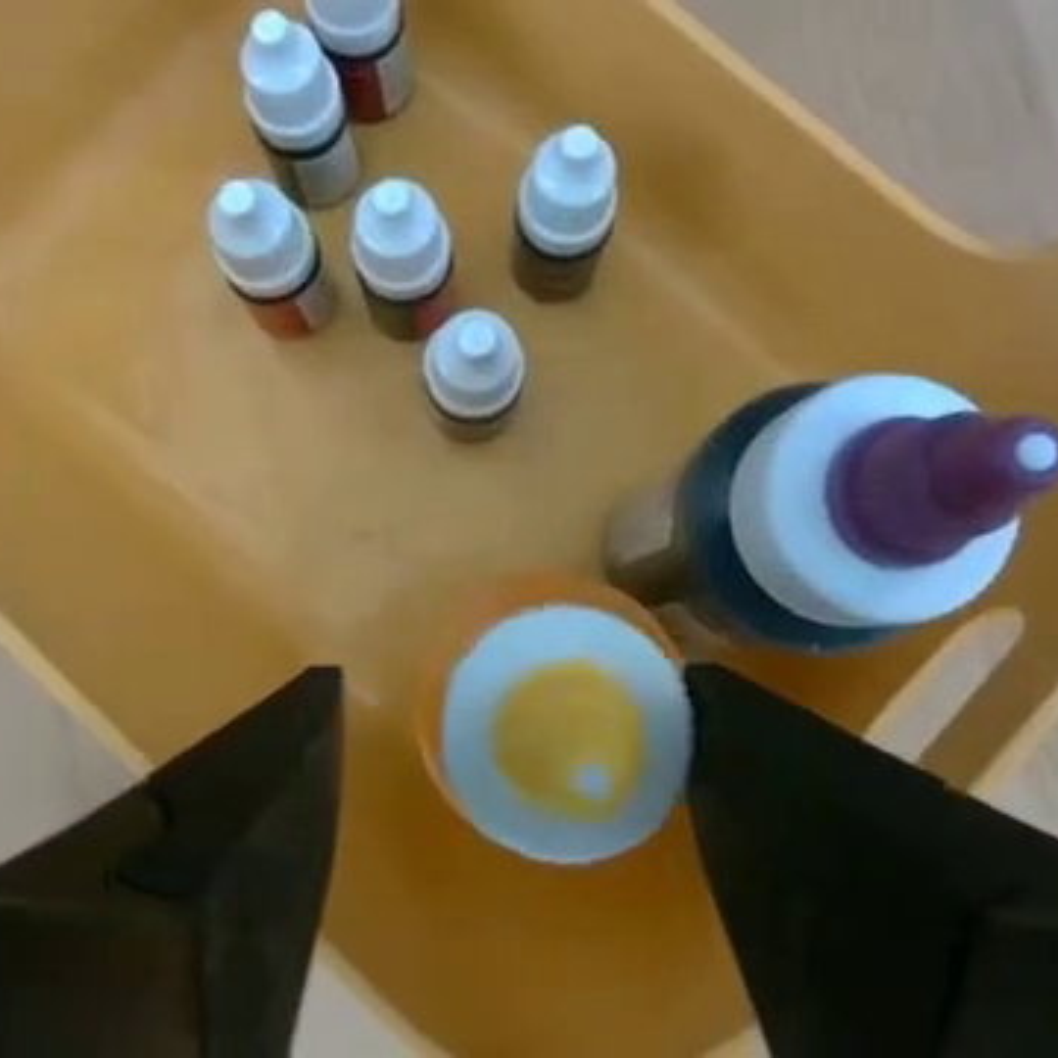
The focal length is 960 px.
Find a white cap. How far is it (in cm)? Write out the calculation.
Location: (565, 192)
Endpoints: (567, 127), (567, 254)
Size in the image = 254 − 127 = 127 px
Real size ≈ 2.3 cm
Depth = focal length × real size ÷ size in the image = 960 × 2.3 ÷ 127 = 17.4 cm
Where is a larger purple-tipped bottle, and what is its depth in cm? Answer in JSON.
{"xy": [827, 530], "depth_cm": 10.1}
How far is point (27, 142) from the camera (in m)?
0.192
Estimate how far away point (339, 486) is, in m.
0.199
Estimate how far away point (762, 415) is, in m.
0.119
